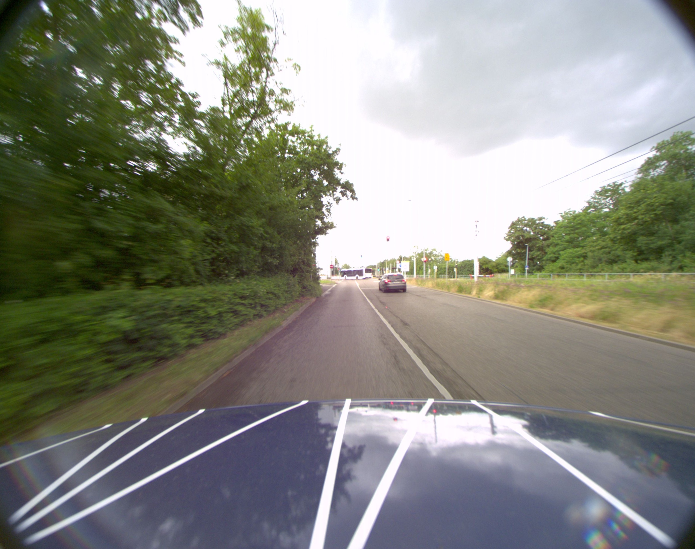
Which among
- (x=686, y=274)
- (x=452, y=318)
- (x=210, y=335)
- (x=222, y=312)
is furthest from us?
(x=686, y=274)

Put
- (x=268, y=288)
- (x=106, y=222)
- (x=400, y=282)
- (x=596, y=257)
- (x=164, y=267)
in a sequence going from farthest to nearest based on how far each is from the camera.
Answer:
(x=596, y=257) → (x=400, y=282) → (x=268, y=288) → (x=164, y=267) → (x=106, y=222)

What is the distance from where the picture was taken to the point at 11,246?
286 cm

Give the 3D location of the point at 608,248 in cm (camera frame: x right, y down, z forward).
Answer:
(3368, -372, 3164)

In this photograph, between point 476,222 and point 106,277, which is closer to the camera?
point 106,277

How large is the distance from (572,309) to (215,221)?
1194cm

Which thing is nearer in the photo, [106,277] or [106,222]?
[106,222]

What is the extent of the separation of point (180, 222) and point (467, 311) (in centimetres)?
966

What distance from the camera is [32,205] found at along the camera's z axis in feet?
8.99

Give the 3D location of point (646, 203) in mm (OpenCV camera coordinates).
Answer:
(30195, -7527, 24758)

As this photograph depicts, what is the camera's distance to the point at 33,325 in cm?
242

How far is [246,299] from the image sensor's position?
22.3 feet

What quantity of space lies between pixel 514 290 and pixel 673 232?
86.9ft

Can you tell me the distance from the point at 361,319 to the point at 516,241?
4190 cm

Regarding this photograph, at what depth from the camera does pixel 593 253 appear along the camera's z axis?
101 ft

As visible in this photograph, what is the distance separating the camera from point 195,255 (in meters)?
5.45

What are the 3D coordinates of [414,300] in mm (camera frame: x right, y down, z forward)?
(3734, 1342, 13813)

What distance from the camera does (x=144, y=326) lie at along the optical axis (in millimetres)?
3336

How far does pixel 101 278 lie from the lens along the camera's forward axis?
428 centimetres

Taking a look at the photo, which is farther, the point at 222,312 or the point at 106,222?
the point at 222,312

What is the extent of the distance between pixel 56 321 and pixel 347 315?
791 centimetres

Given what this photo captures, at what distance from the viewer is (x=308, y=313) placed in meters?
10.6

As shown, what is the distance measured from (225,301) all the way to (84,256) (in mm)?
2644
